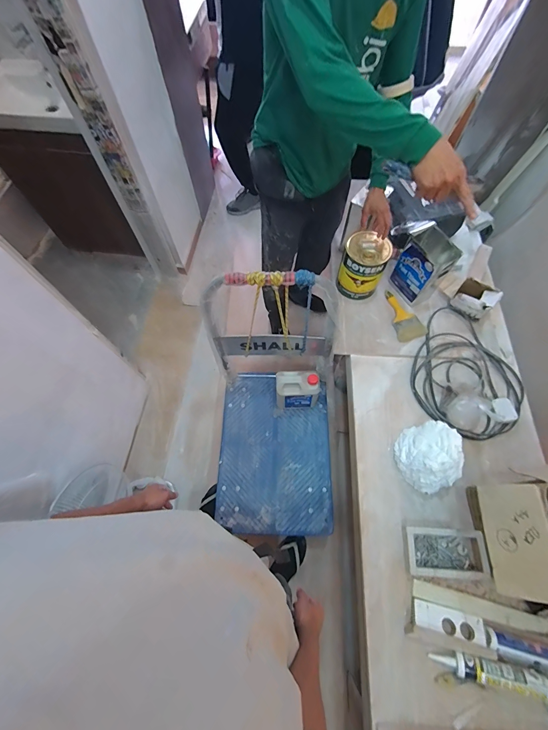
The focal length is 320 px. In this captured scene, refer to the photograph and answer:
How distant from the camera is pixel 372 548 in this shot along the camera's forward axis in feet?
3.08

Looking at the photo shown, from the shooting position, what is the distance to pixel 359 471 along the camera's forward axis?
1019 millimetres

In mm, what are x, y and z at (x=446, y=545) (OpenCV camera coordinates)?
(504, 527, 925)

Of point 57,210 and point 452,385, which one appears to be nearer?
point 452,385

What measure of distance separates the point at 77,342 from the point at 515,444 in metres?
1.48

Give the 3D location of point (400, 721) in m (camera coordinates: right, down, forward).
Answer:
(0.311, 0.875, 0.777)

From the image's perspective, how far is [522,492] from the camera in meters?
0.72

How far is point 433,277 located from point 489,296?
9.52 inches

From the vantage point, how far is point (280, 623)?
0.43m

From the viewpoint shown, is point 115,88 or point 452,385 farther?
point 115,88

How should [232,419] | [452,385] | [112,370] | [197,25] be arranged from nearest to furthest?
1. [452,385]
2. [112,370]
3. [232,419]
4. [197,25]

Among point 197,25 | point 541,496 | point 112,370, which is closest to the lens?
point 541,496

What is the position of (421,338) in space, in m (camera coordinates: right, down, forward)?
(0.539, -0.099, 1.160)

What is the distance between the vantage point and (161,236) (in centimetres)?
170.8

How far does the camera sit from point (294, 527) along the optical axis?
126.0 cm

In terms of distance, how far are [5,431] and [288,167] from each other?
106.9 centimetres

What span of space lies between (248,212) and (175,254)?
58.6cm

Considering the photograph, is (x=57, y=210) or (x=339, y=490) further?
(x=57, y=210)

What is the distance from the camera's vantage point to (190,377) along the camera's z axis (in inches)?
65.26

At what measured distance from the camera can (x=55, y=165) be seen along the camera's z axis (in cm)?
148.3

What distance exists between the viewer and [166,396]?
63.79 inches

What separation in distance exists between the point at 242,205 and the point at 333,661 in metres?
2.40

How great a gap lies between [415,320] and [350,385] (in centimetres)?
34.6
